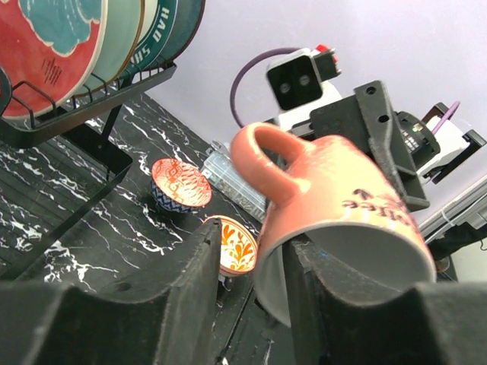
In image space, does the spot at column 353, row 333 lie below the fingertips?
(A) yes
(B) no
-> A
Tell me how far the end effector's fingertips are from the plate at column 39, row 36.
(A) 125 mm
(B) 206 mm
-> B
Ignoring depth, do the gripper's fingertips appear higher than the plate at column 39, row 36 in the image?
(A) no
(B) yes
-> A
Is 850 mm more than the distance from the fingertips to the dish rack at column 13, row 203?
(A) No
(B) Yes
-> B
